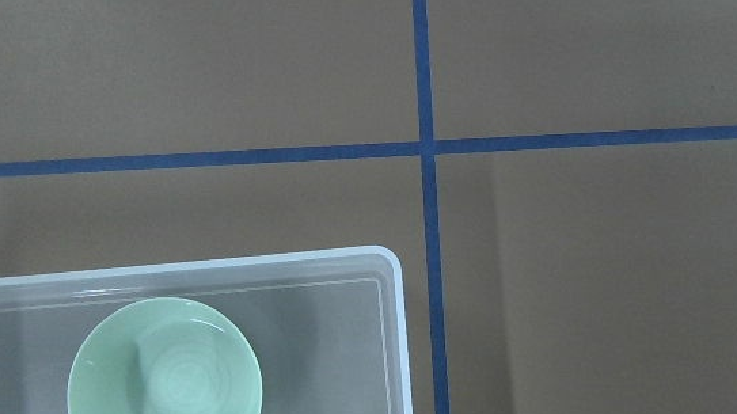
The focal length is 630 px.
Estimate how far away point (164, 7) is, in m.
0.45
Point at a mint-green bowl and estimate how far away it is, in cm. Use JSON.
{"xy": [164, 390], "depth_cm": 43.0}
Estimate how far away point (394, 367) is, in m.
0.42
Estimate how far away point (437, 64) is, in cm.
44.5
